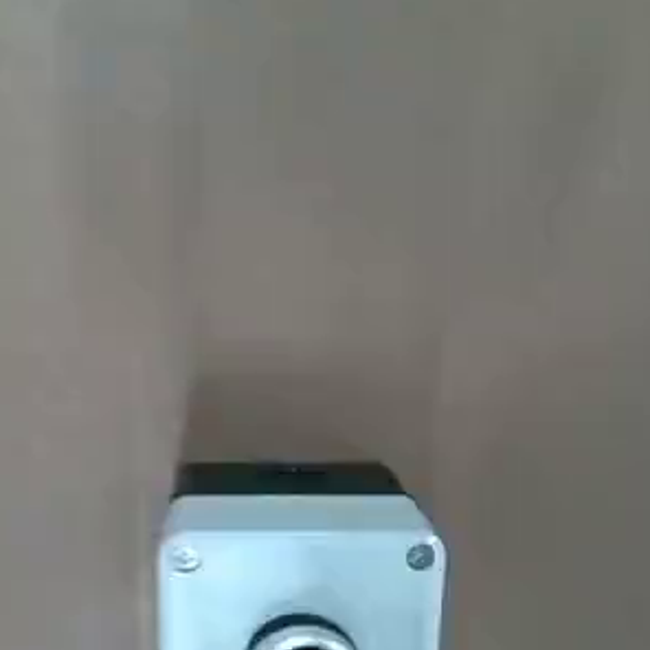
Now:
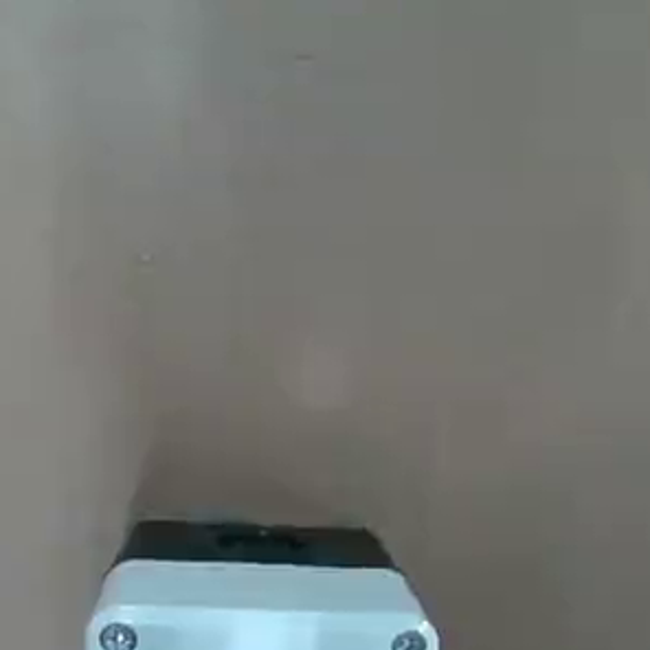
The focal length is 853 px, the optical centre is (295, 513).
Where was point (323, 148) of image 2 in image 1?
[332, 131]
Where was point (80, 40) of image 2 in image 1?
[117, 47]
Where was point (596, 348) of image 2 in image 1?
[576, 295]
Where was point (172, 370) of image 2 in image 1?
[208, 331]
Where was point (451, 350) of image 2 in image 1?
[449, 303]
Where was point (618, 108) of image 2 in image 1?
[590, 82]
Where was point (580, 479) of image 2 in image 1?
[565, 411]
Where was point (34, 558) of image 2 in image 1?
[97, 499]
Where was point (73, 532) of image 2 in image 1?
[129, 475]
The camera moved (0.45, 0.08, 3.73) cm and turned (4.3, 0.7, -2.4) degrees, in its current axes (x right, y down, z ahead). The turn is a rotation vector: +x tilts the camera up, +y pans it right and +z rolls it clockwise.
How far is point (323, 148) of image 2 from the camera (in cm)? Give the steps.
In image 1: (332, 131)
Lens distortion: small
Without the rotation = (332, 131) rotated by (-4.3, -0.7, 2.4) degrees = (335, 207)
Disparity in y = 207 − 148 = 59 px
Pixels from centre = 207 − 513 = -306 px
Depth = (focal length × move down − pixels from centre × move ahead) ÷ disparity = (853 × 0.08 − (-306) × 3.73) ÷ 59 = (68.24 − (-1141.38)) ÷ 59 = 1209.62 ÷ 59 = 20.5 cm
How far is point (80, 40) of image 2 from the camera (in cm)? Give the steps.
In image 1: (117, 47)
Lens distortion: small
Without the rotation = (117, 47) rotated by (-4.3, -0.7, 2.4) degrees = (131, 119)
Disparity in y = 119 − 40 = 79 px
Pixels from centre = 119 − 513 = -394 px
Depth = (focal length × move down − pixels from centre × move ahead) ÷ disparity = (853 × 0.08 − (-394) × 3.73) ÷ 79 = (68.24 − (-1469.62)) ÷ 79 = 1537.86 ÷ 79 = 19.5 cm
